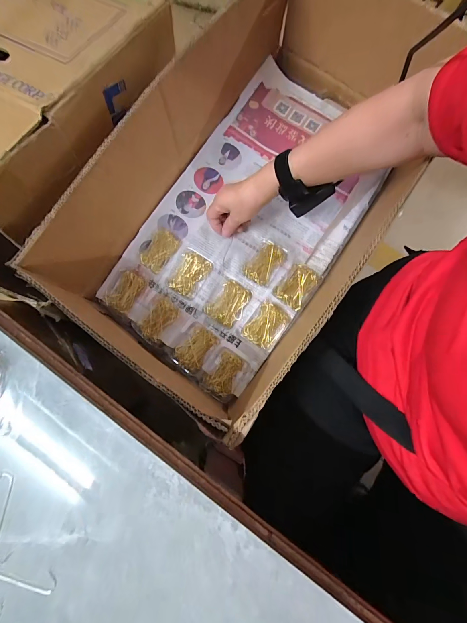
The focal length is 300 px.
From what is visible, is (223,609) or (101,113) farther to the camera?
(101,113)

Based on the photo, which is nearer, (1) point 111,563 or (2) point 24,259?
(1) point 111,563

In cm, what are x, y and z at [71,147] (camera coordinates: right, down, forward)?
(-24.6, -25.1, 45.0)

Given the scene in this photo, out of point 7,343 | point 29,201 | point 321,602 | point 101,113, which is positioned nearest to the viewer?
point 321,602

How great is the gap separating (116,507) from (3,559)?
93 mm

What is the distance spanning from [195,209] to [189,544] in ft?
1.589

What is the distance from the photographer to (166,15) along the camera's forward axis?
479mm

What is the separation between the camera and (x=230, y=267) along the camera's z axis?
532mm

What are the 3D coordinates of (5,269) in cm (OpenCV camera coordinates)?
(-61.9, -11.6, 81.4)

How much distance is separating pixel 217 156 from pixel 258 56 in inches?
8.52

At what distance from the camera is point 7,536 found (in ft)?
0.793

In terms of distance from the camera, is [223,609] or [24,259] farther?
[24,259]

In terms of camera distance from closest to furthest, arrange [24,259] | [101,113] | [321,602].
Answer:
1. [321,602]
2. [24,259]
3. [101,113]

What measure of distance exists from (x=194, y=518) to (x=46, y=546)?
11.8 cm

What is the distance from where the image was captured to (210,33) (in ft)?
1.278

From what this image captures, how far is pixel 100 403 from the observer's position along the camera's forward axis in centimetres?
26.4

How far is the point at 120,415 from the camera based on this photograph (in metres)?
0.265

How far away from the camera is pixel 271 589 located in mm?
237

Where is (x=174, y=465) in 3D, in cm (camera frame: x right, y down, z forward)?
(-4.8, 12.6, 25.4)

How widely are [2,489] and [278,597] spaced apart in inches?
9.16

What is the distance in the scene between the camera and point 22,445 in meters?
0.254

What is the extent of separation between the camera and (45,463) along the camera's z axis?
25.2 cm

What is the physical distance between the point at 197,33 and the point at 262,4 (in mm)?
1166
